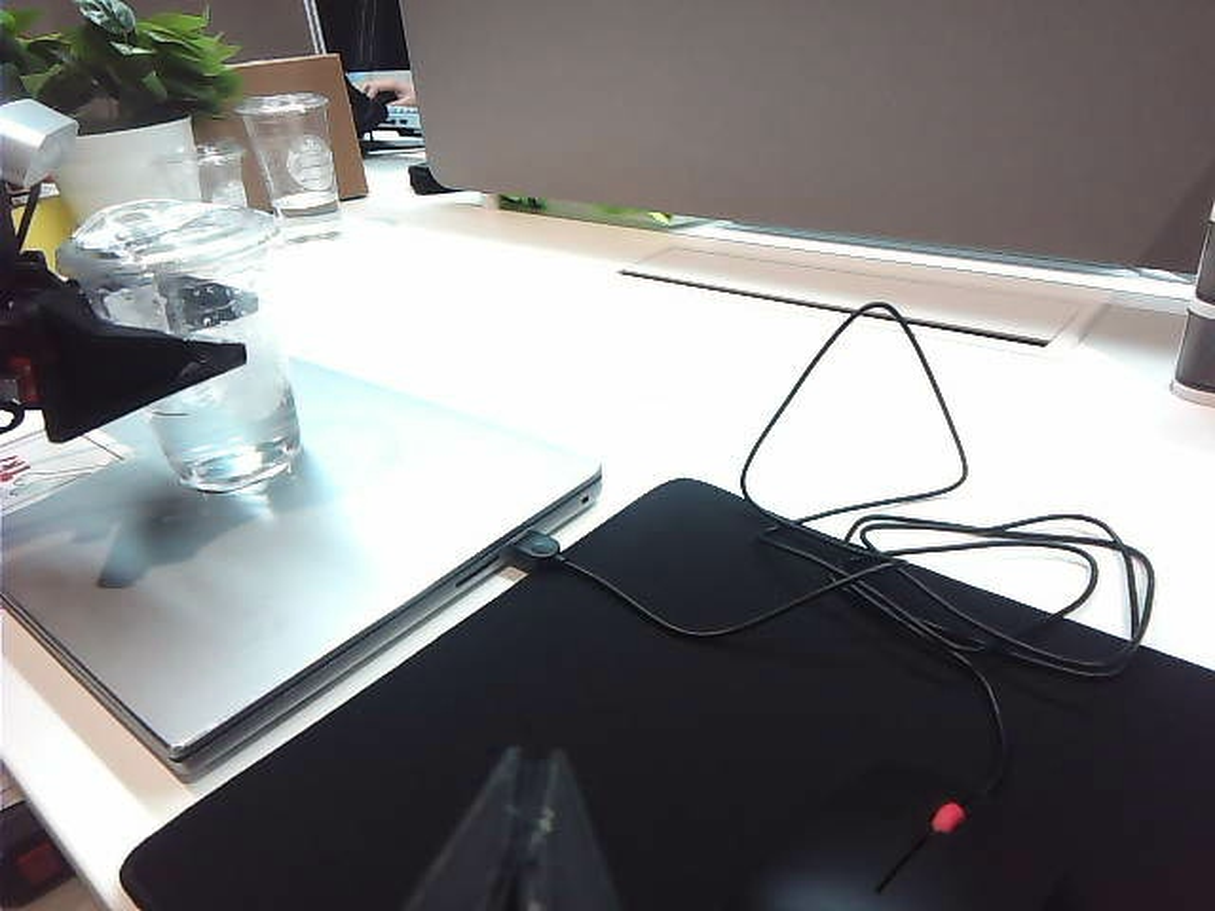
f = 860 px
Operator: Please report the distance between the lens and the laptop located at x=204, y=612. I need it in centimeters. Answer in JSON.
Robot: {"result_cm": 35.5}
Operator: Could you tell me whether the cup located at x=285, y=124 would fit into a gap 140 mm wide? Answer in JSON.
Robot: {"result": true}
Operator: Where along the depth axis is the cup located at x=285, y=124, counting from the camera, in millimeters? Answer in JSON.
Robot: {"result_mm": 910}
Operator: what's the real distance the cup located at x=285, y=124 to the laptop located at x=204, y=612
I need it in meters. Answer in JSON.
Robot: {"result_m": 0.713}
